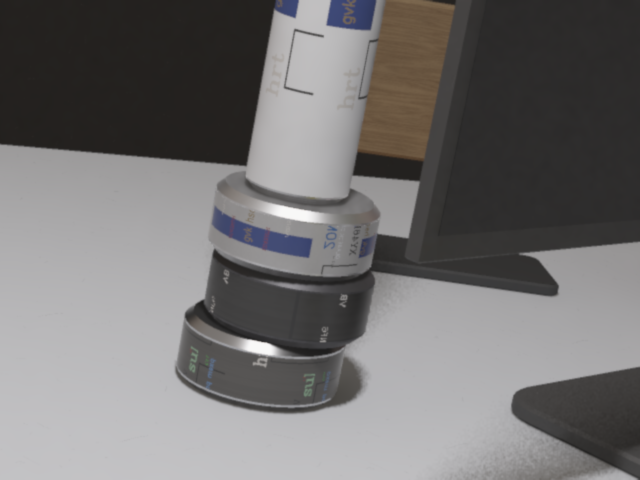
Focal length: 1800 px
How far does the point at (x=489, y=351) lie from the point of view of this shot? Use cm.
About 106.8 centimeters
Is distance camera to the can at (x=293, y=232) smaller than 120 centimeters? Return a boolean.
True
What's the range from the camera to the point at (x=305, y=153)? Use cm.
About 88.1 centimeters
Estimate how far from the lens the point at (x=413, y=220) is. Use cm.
About 74.6 centimeters
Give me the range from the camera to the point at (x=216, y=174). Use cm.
About 137.6 centimeters
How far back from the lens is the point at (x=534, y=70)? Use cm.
About 75.8 centimeters
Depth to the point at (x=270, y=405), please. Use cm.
About 90.0 centimeters
